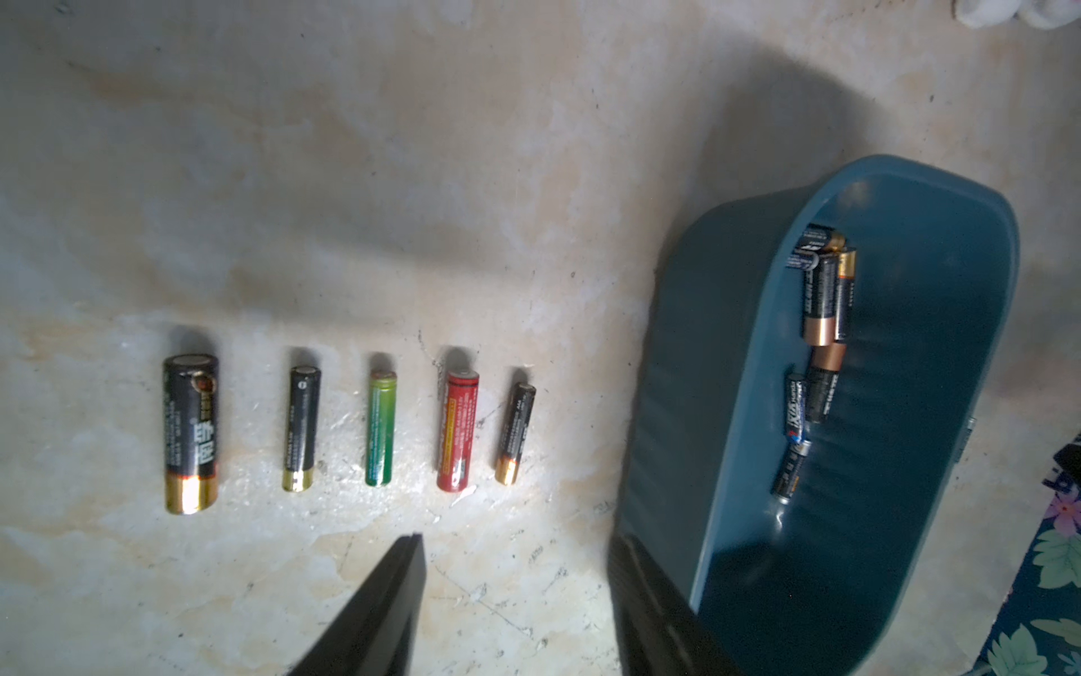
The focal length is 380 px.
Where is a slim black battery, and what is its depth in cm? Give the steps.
Pixel: (306, 374)
Opposite edges: (297, 492), (306, 365)
Apparent size = √((306 − 297)² + (492 − 365)²) = 127 px
Actual size ≈ 4.5 cm
Distance from the camera = focal length × actual size ÷ apparent size = 380 × 4.5 ÷ 127 = 13.5 cm
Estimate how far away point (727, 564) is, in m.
0.249
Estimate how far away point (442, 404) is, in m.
0.160
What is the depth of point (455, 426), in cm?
15.1
